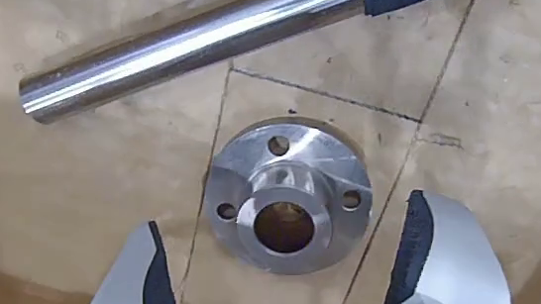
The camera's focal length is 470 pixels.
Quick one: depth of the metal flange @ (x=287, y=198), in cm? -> Around 14.8 cm.
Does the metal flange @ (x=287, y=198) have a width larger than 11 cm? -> No.
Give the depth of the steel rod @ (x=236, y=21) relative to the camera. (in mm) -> Around 121 mm.
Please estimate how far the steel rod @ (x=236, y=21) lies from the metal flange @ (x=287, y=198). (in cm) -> Approximately 5.4 cm.
